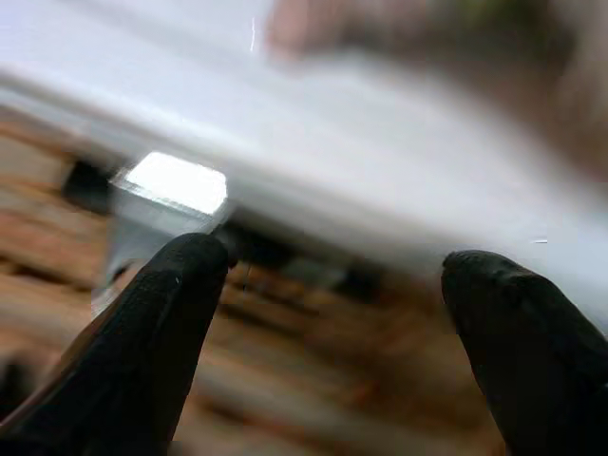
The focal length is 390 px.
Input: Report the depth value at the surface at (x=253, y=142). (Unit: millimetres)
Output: 126 millimetres
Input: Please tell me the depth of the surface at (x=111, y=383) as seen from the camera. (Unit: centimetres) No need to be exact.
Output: 5 centimetres
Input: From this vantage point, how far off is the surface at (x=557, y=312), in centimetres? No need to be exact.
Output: 7 centimetres
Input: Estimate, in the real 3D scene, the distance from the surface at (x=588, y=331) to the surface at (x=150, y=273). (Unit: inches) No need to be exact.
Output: 3 inches
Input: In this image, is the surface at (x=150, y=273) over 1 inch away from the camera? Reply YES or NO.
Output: YES
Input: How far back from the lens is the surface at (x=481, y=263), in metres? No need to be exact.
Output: 0.09 metres
